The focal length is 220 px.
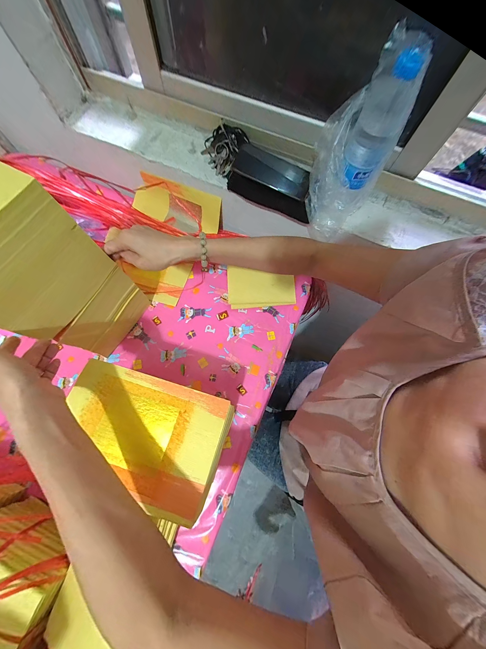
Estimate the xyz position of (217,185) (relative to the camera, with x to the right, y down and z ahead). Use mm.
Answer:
(-57, -314, 497)

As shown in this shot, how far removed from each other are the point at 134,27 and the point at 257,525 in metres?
1.64

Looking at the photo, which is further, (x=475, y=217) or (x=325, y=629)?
(x=475, y=217)

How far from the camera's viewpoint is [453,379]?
0.650 feet

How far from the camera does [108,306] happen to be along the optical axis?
41.9cm

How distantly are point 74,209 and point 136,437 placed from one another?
0.53 meters

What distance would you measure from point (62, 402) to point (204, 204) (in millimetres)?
506

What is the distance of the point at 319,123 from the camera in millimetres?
412

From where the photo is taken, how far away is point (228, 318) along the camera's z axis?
0.53 meters

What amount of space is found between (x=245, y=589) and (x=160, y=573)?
3.829 feet

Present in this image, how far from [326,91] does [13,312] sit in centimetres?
67.3

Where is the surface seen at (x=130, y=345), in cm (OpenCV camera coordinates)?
(-26.2, 4.8, 51.2)

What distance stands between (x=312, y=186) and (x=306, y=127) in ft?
0.34

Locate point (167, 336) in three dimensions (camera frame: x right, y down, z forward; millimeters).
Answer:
(-178, 29, 519)

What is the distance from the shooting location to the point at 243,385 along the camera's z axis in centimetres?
48.9

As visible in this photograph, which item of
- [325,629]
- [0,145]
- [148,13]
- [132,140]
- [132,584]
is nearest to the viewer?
[325,629]

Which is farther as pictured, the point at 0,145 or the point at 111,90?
the point at 0,145

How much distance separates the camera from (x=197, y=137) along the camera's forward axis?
0.53 metres

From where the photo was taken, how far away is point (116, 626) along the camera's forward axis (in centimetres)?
16.9

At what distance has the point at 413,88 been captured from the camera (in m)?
0.28

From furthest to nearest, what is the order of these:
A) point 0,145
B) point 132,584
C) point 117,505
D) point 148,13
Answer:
point 0,145
point 148,13
point 117,505
point 132,584

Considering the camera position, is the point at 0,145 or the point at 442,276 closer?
the point at 442,276

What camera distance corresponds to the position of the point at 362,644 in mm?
132
